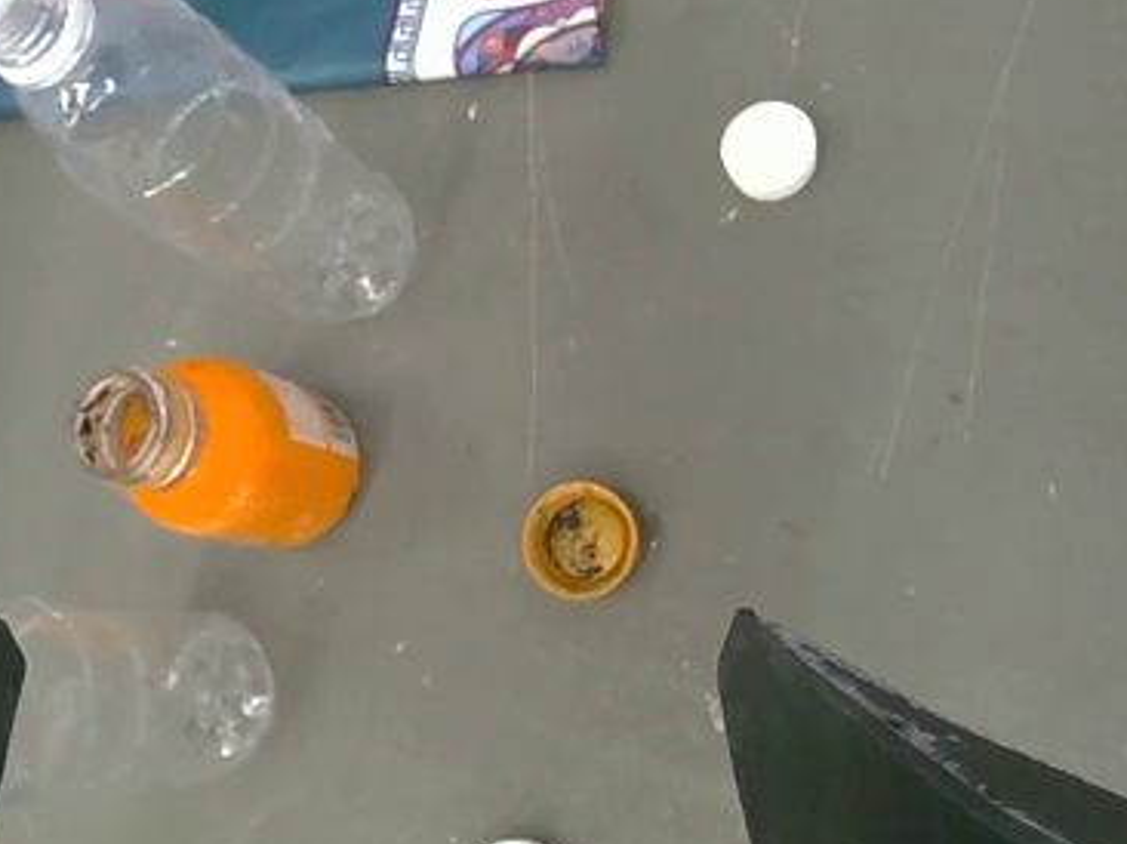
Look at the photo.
(1) If each had a box made to fit it snugly and you swapped their boxes, which would rattle around loosely, the squat orange bottle near (223, 451) or the white cap near (771, 146)?
Solution: the white cap
(2) To check whether a tray fits between them, you run a ruler from the white cap near (771, 146) toward the squat orange bottle near (223, 451). Which way in the picture does it point, right or left?
Solution: left
(3) If a horizontal line sweeps down the photo from its top edge, which would it touch first, the white cap near (771, 146) or the squat orange bottle near (223, 451)?
Solution: the white cap
(4) Starting above the squat orange bottle near (223, 451), does the gripper need to move right in the image to reach the white cap near (771, 146)?
Solution: yes
(5) From one position equally far from both, which of the squat orange bottle near (223, 451) or the white cap near (771, 146) would still fit entirely in the frame at a tighter zoom?
Solution: the white cap
